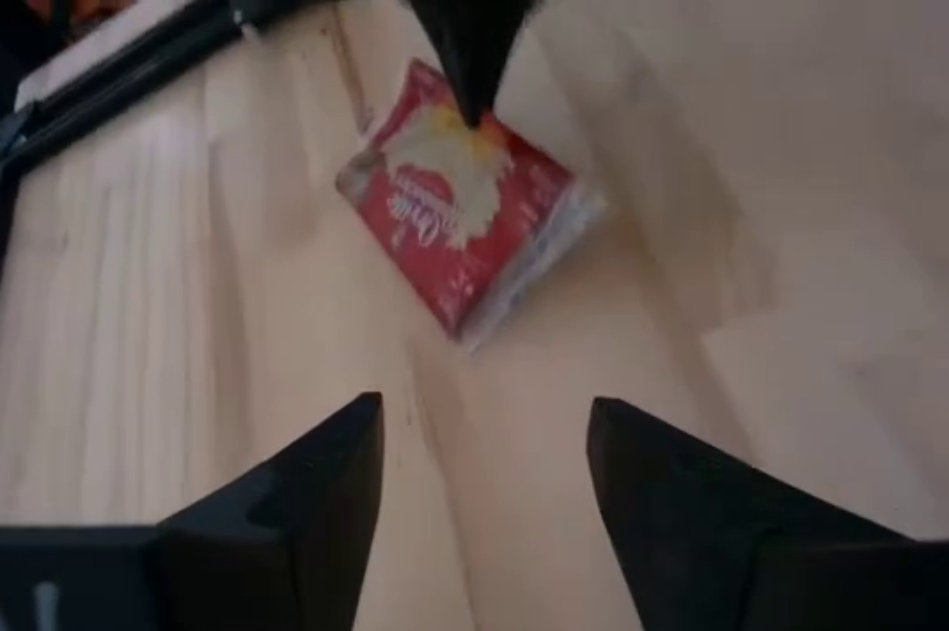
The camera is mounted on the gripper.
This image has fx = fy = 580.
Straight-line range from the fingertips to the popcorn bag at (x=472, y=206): 8.3 inches.
